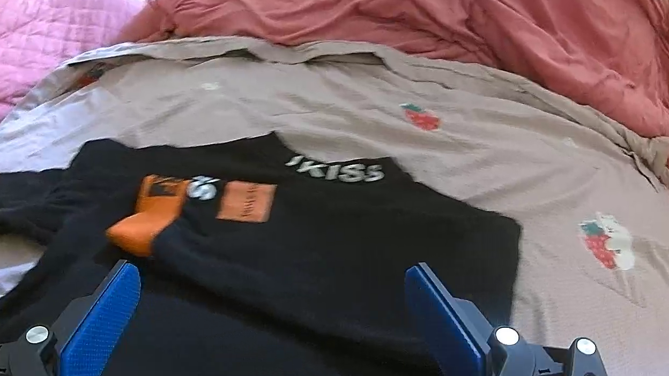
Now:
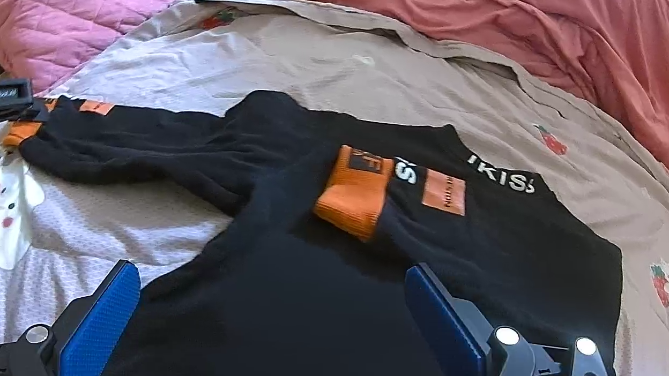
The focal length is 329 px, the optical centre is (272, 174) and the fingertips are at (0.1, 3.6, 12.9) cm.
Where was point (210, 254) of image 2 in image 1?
[25, 282]
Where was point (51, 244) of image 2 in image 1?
out of view
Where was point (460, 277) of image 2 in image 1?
[239, 287]
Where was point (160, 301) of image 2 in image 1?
out of view
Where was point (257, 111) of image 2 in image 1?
[83, 160]
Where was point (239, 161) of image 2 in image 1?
[55, 206]
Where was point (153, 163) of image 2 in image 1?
out of view
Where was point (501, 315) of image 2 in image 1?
[294, 324]
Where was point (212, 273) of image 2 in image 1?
[29, 297]
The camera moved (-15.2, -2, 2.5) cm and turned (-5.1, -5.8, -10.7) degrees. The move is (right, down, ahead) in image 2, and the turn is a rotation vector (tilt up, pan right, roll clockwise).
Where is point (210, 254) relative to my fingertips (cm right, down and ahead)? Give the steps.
Match in image 1: (25, 282)
Lens distortion: too large to triangulate
Estimated depth: about 20.5 cm
Right of the camera: about -4.0 cm
Down from the camera: about 5.1 cm
From the fingertips = (right, down, depth) - fingertips = (-4.0, 5.1, 20.5) - (0.1, 3.6, 12.9) = (-4.1, 1.5, 7.6) cm
Between the fingers? no
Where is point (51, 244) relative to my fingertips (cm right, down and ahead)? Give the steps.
Match in image 1: out of view, so can't triangulate
Estimated depth: about 21.3 cm
Right of the camera: about -17.4 cm
Down from the camera: about 5.5 cm
From the fingertips = (right, down, depth) - fingertips = (-17.4, 5.5, 21.3) - (0.1, 3.6, 12.9) = (-17.5, 1.9, 8.4) cm
Between the fingers? no
